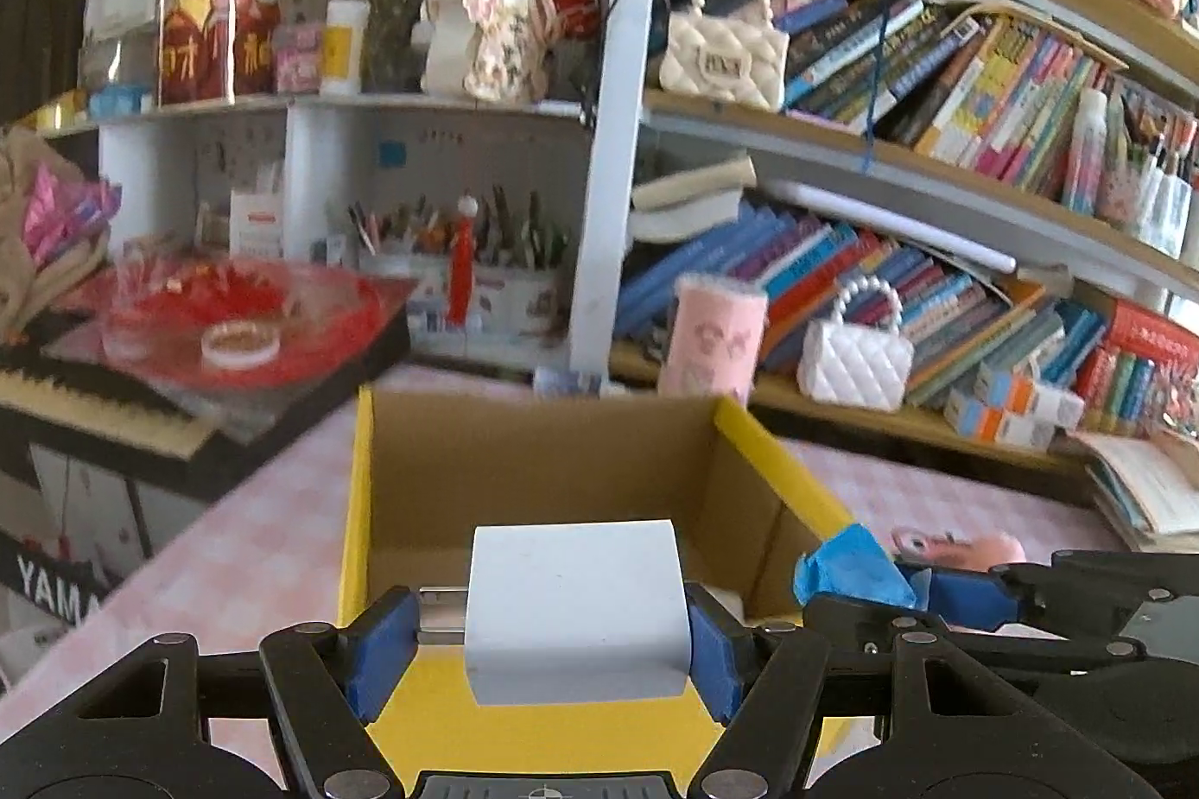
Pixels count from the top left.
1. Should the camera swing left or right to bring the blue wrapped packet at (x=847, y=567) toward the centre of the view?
right
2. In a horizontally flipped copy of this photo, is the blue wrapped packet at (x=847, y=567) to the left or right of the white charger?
left
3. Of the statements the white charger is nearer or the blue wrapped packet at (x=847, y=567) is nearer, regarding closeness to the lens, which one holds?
the white charger is nearer
